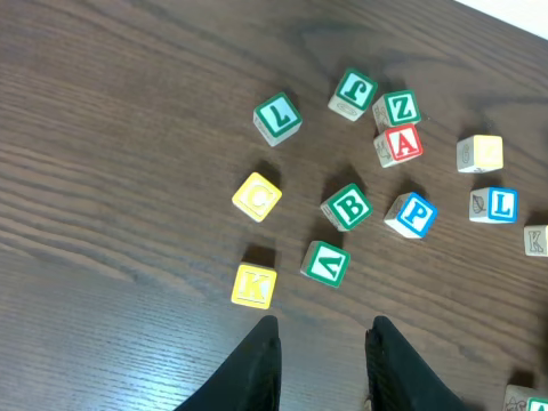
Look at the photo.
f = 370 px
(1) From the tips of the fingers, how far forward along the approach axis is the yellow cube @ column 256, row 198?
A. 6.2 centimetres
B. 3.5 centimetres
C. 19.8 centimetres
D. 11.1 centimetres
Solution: C. 19.8 centimetres
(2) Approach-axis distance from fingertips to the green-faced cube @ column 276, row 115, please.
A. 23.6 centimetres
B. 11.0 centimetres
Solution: A. 23.6 centimetres
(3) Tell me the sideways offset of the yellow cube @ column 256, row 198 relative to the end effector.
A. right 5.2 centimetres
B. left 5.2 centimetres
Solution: B. left 5.2 centimetres
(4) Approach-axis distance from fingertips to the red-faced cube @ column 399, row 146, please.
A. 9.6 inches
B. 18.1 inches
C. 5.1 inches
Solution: A. 9.6 inches
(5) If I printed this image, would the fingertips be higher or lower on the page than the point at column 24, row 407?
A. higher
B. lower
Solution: A. higher
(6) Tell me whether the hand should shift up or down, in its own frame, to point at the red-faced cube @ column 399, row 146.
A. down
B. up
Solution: A. down
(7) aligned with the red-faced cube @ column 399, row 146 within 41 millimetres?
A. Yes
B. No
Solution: B. No
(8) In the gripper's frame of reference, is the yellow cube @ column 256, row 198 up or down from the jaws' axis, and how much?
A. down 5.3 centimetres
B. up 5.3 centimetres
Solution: A. down 5.3 centimetres
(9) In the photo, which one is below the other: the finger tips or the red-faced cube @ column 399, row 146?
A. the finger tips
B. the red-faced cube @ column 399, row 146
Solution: A. the finger tips
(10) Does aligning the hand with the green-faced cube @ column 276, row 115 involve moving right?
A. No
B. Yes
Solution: A. No
